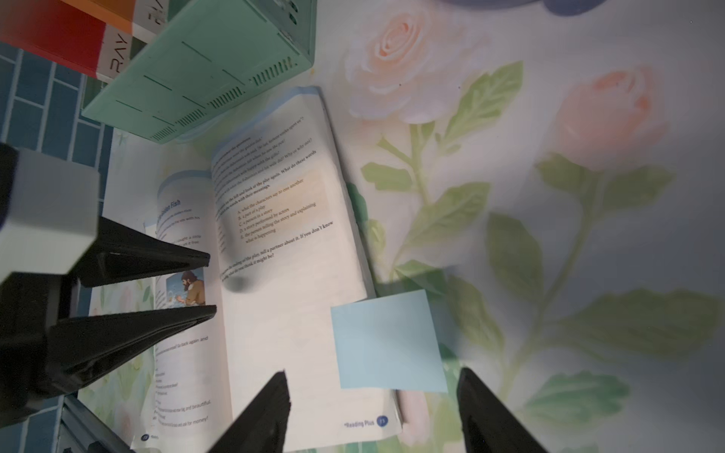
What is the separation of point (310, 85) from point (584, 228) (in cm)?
24.3

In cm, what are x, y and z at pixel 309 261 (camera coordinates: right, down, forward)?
(-4.3, 2.3, 20.5)

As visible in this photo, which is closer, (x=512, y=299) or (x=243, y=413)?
(x=243, y=413)

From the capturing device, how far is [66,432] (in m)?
0.481

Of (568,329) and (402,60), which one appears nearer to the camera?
(568,329)

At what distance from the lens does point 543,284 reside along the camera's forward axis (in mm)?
138

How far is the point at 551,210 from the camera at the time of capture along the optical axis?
0.460ft

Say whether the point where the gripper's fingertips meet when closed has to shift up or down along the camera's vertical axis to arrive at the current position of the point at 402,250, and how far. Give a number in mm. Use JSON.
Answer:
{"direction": "up", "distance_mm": 38}

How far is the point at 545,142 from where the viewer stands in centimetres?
14.5

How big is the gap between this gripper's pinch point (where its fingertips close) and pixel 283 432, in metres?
0.033

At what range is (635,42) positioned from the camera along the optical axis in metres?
0.130

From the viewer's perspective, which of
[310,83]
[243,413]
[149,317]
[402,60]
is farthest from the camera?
[310,83]

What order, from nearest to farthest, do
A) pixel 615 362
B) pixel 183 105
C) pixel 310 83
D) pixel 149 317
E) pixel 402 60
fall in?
pixel 615 362
pixel 149 317
pixel 402 60
pixel 310 83
pixel 183 105

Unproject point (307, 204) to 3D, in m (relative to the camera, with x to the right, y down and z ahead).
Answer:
(-0.046, -0.021, 0.213)

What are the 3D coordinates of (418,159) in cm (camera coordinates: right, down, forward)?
(4.0, -4.8, 18.3)

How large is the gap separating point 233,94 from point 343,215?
0.710 ft

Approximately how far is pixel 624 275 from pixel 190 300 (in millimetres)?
317

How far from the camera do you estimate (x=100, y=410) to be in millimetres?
421

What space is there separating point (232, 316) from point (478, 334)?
21.4 cm

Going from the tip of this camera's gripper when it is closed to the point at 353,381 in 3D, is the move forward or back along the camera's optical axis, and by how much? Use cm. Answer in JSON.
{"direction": "forward", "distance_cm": 7.2}

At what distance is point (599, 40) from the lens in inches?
5.43

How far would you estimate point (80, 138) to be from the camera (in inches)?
21.23

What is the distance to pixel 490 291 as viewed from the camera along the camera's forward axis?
150 millimetres

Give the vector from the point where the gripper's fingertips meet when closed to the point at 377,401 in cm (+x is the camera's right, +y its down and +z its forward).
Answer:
(0.9, 5.5, 7.5)

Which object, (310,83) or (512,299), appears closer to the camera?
(512,299)

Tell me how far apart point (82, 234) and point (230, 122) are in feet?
0.834

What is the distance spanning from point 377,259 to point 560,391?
12.2 cm
